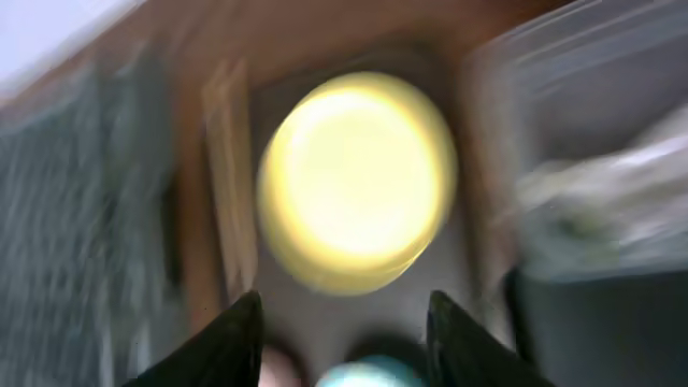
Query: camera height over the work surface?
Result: 30.5 cm.
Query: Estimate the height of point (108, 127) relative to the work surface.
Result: 7.6 cm.
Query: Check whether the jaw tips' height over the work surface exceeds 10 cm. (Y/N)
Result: Y.
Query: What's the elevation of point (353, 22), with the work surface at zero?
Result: 0.0 cm.
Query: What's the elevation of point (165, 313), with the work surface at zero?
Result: 3.0 cm.
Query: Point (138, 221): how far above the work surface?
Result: 5.4 cm.
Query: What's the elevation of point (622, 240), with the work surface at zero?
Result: 1.6 cm.
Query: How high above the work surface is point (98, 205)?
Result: 6.6 cm.
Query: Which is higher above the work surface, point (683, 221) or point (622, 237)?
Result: Point (683, 221).
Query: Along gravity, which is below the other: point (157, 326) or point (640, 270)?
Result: Point (640, 270).
